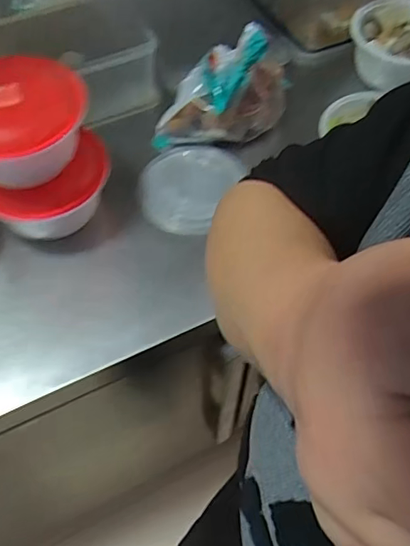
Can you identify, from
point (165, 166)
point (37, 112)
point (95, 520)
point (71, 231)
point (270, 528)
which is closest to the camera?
point (270, 528)

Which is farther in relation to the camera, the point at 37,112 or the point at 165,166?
the point at 165,166

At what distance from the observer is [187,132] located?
85.3 centimetres

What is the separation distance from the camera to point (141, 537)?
1373 millimetres

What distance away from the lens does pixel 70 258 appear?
2.490ft

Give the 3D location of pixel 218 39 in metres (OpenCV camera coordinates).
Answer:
(0.028, -0.476, 1.110)

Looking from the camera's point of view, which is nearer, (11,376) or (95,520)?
(11,376)

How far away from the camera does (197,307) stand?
0.707 meters

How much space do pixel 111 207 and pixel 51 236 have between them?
0.097 m

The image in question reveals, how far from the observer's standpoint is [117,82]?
2.791 feet

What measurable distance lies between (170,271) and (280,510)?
49.9cm

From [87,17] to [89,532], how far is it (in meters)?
1.194

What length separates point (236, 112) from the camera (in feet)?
2.656

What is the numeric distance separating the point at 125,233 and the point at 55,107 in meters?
0.213

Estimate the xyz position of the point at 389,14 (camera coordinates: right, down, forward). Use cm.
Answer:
(30.6, -42.9, 91.3)

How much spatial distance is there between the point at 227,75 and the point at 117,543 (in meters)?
1.197

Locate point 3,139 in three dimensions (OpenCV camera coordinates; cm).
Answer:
(-23.2, -15.2, 61.1)

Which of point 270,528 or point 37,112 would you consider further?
point 37,112

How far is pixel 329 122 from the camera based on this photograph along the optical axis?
80.7 cm

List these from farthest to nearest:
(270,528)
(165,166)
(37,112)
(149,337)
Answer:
(165,166) > (149,337) > (37,112) > (270,528)

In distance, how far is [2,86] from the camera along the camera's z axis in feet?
2.099

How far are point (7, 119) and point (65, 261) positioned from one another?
0.214m

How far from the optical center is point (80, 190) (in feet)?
2.283
